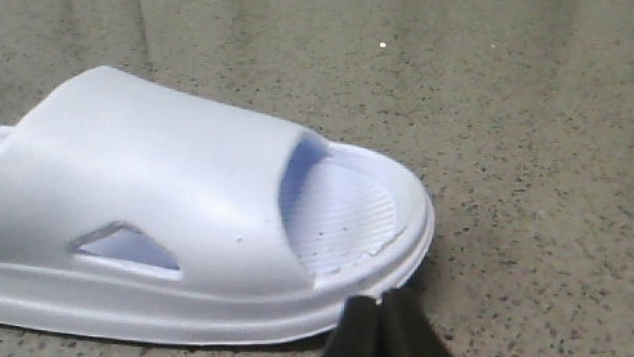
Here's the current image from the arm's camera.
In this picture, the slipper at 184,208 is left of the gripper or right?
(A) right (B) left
B
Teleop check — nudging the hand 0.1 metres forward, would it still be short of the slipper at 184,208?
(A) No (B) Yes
A
